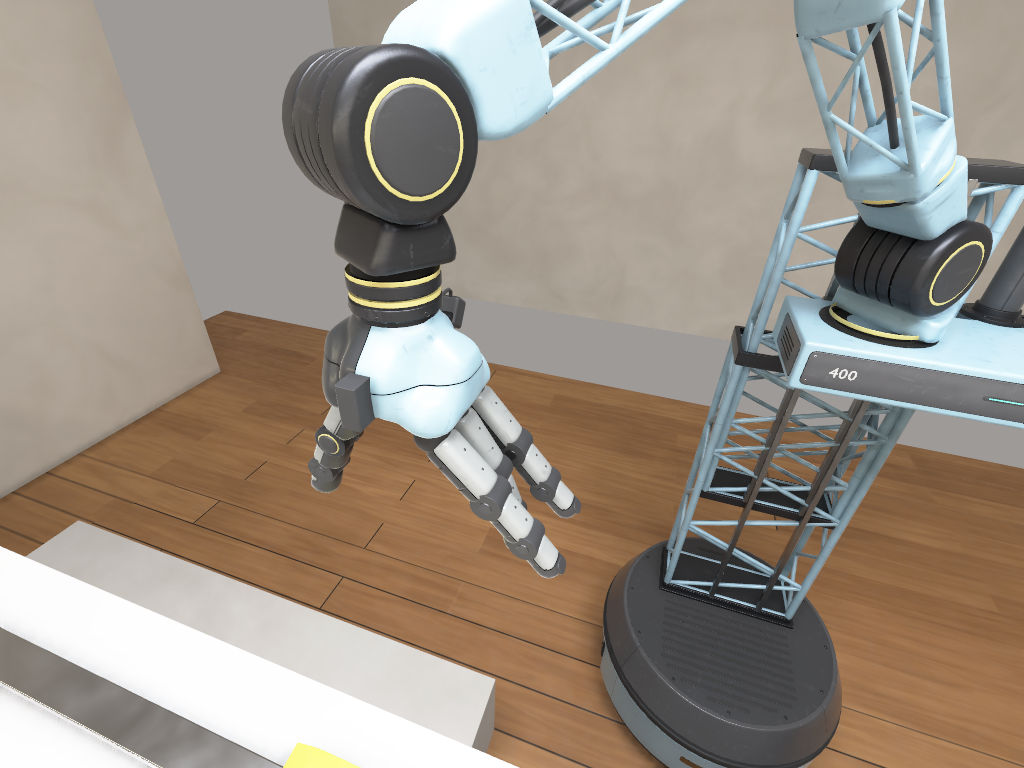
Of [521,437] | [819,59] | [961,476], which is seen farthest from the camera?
[819,59]

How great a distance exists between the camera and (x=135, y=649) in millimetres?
552

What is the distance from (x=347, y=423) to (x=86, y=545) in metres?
1.62

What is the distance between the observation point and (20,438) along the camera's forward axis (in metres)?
1.95

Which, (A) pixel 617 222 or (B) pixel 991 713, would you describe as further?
(A) pixel 617 222

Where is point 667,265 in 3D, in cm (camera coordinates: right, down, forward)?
(107.7, -82.1, 327.0)

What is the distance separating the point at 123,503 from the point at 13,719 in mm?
1802

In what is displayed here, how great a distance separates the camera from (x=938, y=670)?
1466 mm

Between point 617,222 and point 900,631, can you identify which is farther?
point 617,222

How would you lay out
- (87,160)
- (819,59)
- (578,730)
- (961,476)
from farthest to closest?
(819,59) > (961,476) > (87,160) > (578,730)

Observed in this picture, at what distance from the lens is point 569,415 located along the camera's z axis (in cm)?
255.1

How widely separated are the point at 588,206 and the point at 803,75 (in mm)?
1335

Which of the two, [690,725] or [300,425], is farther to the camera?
[300,425]

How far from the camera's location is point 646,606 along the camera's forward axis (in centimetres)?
129.1

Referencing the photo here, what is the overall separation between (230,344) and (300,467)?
146.1cm

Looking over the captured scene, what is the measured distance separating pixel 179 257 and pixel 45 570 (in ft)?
7.53

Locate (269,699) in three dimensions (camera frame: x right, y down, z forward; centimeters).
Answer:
(-26.3, 34.2, 51.2)

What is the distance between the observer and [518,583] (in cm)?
167.7

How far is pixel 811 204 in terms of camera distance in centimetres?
282.8

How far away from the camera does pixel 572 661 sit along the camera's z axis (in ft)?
4.77

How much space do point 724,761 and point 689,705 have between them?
137 mm

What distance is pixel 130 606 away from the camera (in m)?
0.60

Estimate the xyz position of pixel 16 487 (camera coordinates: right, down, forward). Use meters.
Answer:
(-2.072, 0.433, 1.974)
